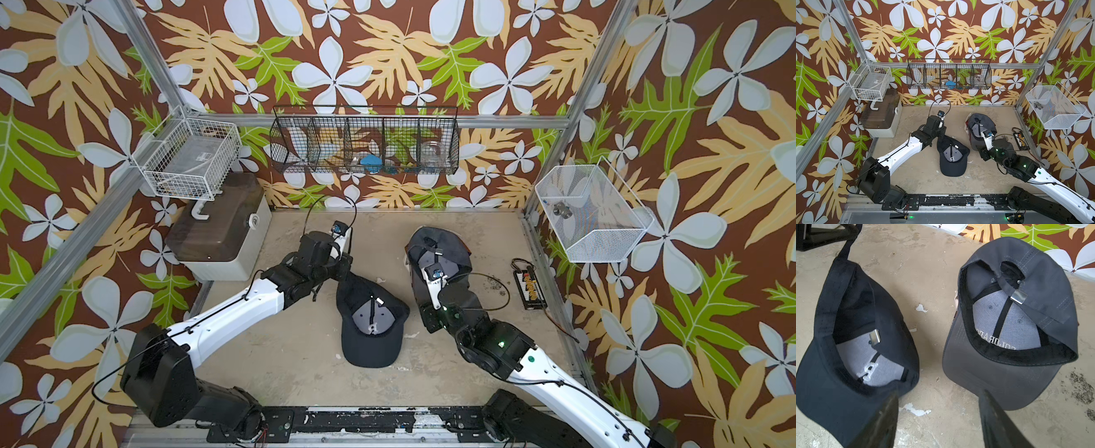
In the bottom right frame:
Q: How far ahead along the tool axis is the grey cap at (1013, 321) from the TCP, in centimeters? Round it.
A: 21 cm
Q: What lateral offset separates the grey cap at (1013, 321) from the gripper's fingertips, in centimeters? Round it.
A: 15 cm right
